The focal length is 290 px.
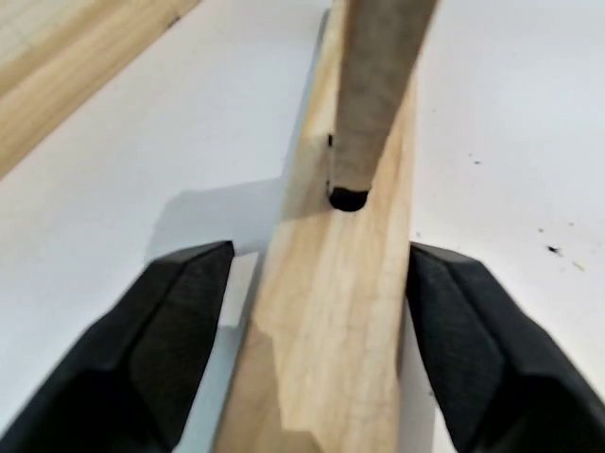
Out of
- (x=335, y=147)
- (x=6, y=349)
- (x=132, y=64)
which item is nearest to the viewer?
(x=335, y=147)

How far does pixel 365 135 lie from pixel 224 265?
0.06m

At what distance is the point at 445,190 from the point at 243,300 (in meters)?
0.08

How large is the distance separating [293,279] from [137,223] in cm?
6.9

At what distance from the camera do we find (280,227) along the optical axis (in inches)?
3.47

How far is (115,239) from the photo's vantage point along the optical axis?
106mm

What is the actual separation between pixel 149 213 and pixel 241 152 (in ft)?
0.14

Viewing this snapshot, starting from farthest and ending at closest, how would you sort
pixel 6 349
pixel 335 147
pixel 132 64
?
pixel 132 64
pixel 6 349
pixel 335 147

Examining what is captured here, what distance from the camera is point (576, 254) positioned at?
0.10 metres

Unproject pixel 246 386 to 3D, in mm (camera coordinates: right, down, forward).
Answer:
(-14, 36, 70)

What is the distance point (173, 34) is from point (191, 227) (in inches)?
4.93

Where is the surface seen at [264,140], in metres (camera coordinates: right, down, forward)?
(-0.018, -0.044, 0.125)

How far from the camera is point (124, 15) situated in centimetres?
14.4

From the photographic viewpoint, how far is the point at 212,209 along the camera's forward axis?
111 mm

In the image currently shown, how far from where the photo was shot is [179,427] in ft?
0.22

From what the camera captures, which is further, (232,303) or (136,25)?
(136,25)

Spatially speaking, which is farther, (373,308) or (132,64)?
(132,64)

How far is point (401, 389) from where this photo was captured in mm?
89

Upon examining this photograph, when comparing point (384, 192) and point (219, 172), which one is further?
point (219, 172)

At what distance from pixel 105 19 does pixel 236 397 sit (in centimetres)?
18.1

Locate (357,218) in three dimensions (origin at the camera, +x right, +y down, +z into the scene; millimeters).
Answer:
(16, -7, 88)

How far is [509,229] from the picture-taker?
0.339ft

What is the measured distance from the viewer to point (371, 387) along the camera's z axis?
7.0 centimetres
